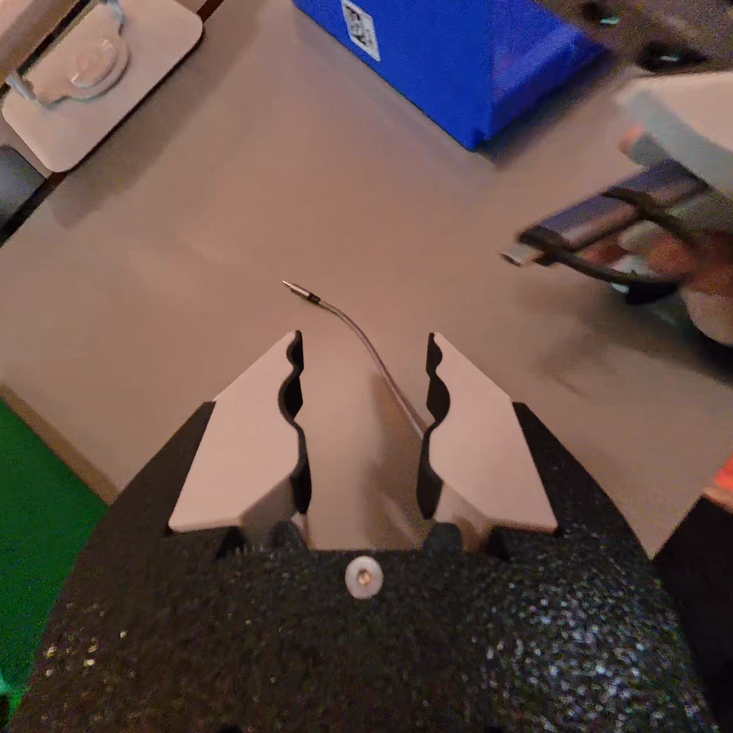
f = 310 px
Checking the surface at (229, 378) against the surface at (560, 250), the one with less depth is the surface at (560, 250).
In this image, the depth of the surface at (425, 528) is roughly 20 centimetres.
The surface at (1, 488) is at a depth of 19 centimetres.
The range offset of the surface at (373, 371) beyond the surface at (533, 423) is 14 centimetres.
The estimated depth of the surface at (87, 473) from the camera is 25 centimetres.
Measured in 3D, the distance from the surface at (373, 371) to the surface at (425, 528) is 11 centimetres.
